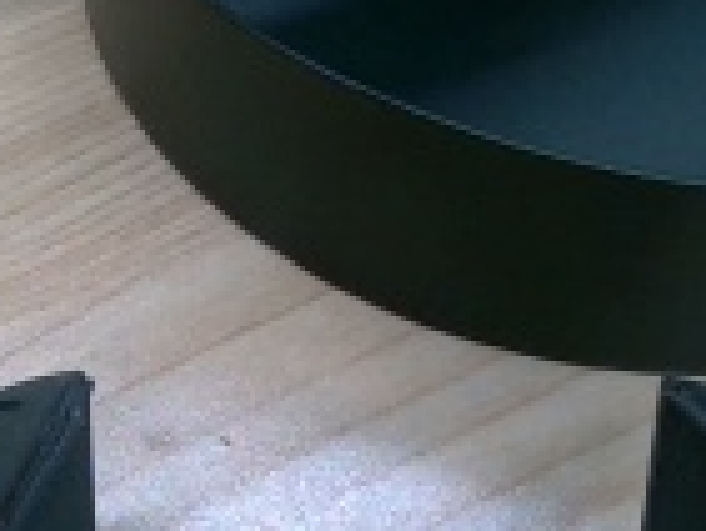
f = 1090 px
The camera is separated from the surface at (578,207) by 10 cm.
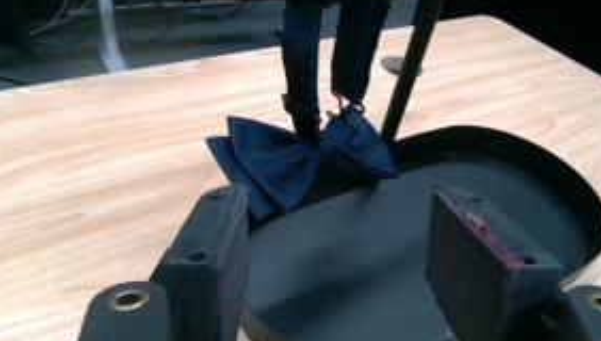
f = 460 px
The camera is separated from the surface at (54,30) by 174 cm.
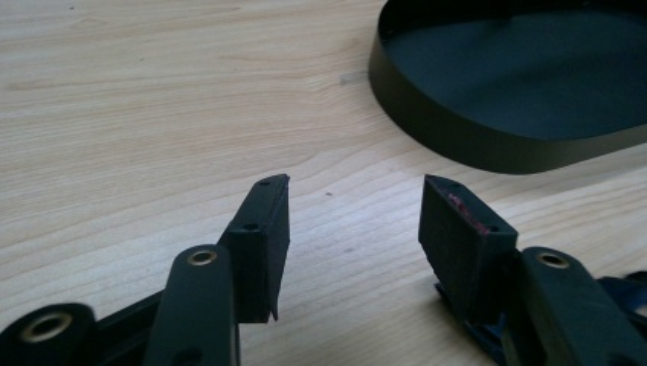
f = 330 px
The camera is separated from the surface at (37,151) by 16 cm.
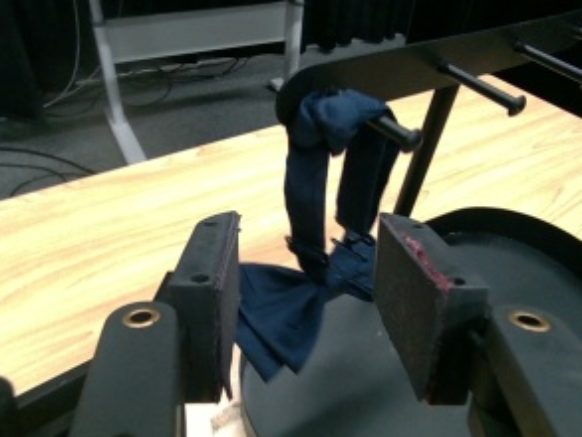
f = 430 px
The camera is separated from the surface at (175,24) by 150 cm.
